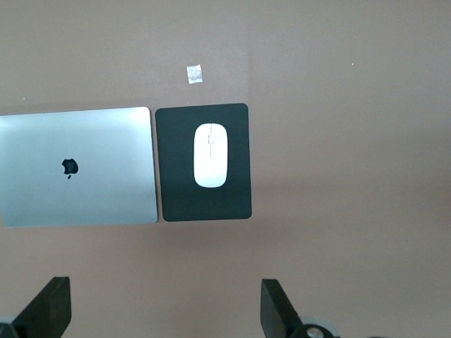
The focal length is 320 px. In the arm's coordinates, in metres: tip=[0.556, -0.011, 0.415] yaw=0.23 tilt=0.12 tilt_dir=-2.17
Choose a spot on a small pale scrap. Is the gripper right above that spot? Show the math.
Small pale scrap: pixel (194, 70)
Going straight down, the gripper lands at: (202, 159)
Error right in the picture: about -0.012 m
Error up in the picture: about 0.153 m
Picture right, in the arm's axes = (cos(yaw), sin(yaw)) = (cos(0.23), sin(0.23)) = (0.974, 0.228)
Picture up, in the arm's axes = (-sin(yaw), cos(yaw)) = (-0.228, 0.974)
Move = error right * picture right + error up * picture up = -0.012 * (0.974, 0.228) + 0.153 * (-0.228, 0.974) = (-0.047, 0.146) m
New position = tip + move = (0.556, -0.011) + (-0.047, 0.146) = (0.509, 0.135) m
Distance to move = sqrt((-0.047)^2 + 0.146^2) = 0.153 m
Lined up (within 0.02 m)? 0.153 >= 0.02, so no
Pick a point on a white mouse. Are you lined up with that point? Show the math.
White mouse: pixel (211, 135)
Going straight down, the gripper lands at: (202, 159)
Error right in the picture: about 0.017 m
Error up in the picture: about 0.041 m
Picture right, in the arm's axes = (cos(yaw), sin(yaw)) = (cos(0.23), sin(0.23)) = (0.974, 0.228)
Picture up, in the arm's axes = (-sin(yaw), cos(yaw)) = (-0.228, 0.974)
Move = error right * picture right + error up * picture up = 0.017 * (0.974, 0.228) + 0.041 * (-0.228, 0.974) = (0.007, 0.044) m
New position = tip + move = (0.556, -0.011) + (0.007, 0.044) = (0.563, 0.033) m
Distance to move = sqrt(0.007^2 + 0.044^2) = 0.045 m
Lined up (within 0.02 m)? 0.045 >= 0.02, so no
